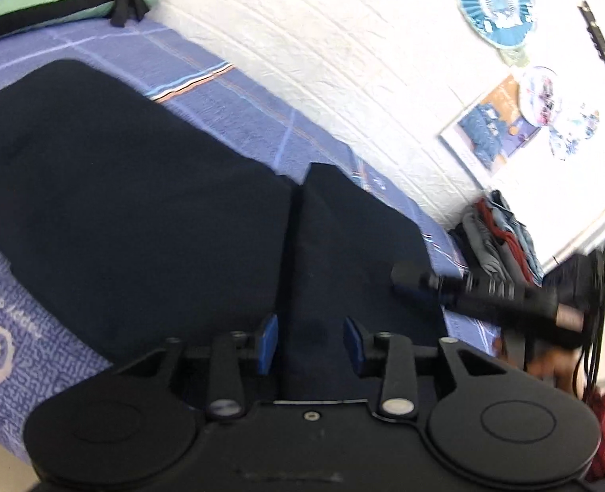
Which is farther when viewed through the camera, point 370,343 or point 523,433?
point 370,343

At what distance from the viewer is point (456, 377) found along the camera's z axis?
0.221 ft

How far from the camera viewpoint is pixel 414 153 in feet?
2.330

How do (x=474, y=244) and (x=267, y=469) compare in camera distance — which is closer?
(x=267, y=469)

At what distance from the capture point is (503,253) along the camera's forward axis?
2.175 feet

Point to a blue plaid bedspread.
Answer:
(228, 86)

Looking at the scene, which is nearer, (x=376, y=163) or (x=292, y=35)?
(x=292, y=35)

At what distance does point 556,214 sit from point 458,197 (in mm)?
486

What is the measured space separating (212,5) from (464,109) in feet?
2.139

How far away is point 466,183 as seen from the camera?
2.495 ft

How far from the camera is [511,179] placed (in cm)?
73.8

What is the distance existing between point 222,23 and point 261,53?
0.119 m

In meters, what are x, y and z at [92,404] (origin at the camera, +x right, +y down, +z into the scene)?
(-0.050, 0.038, 0.050)

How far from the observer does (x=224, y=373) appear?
0.075 meters

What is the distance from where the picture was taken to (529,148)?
0.662m

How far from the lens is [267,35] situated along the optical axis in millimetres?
523

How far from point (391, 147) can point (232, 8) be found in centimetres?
51.1

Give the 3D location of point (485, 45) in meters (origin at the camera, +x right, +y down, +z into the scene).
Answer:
(0.445, -0.488, 0.493)
